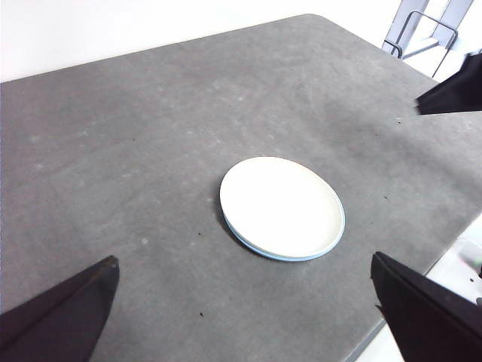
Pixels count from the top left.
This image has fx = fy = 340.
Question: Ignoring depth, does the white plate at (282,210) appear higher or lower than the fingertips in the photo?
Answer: Higher.

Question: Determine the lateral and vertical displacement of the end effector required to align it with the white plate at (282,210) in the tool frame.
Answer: Right 2.2 inches; down 6.7 inches.

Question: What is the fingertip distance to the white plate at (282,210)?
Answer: 17.5 inches.

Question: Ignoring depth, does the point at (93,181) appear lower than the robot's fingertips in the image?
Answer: No.

